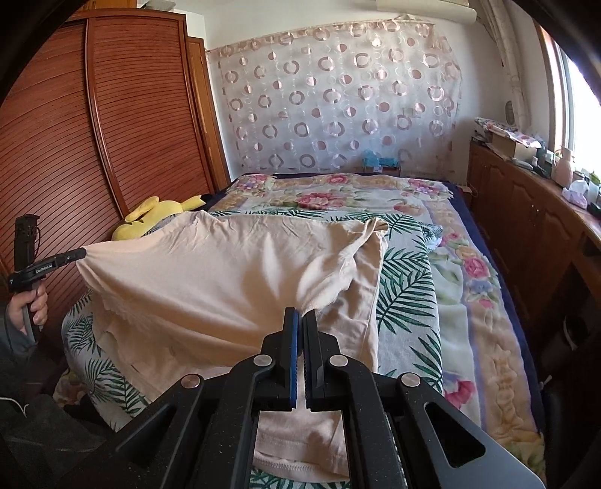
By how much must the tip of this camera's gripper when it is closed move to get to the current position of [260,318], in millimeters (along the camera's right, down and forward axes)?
(-43, 31, 121)

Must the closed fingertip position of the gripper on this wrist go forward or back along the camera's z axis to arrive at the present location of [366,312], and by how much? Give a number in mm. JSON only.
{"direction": "forward", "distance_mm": 117}

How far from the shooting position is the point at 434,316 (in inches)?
9.15

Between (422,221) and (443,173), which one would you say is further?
(443,173)

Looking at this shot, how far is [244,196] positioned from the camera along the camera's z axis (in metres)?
1.35

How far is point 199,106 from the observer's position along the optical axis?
1147 mm

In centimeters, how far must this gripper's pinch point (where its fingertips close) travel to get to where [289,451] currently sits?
12.1

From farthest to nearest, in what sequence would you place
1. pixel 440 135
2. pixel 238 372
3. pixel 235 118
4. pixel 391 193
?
pixel 235 118
pixel 440 135
pixel 391 193
pixel 238 372

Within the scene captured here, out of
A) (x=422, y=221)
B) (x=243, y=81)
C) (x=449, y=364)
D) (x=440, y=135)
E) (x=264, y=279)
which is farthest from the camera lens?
(x=243, y=81)

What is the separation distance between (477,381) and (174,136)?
5.320 feet

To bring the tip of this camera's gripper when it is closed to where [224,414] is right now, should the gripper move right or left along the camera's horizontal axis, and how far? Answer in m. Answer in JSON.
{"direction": "left", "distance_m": 0.022}

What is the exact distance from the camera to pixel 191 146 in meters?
1.20

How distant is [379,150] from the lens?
1.79 m

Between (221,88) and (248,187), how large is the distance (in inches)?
53.76

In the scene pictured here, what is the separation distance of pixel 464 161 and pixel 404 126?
630 millimetres

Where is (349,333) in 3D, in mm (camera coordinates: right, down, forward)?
(52, 79, 227)

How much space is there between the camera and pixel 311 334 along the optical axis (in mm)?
99

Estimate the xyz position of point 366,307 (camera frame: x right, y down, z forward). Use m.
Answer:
(0.077, 0.057, 0.252)

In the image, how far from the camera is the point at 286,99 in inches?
68.67

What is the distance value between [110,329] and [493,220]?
76.53 inches

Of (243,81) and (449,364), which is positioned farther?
(243,81)

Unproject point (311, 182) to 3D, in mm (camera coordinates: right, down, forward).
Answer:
(83, -463, 1398)

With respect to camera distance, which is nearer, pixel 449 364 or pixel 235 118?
pixel 449 364

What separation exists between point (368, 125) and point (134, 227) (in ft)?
6.13

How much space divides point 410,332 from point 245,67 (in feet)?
7.86

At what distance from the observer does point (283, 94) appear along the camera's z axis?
1716 millimetres

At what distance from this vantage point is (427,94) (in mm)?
1326
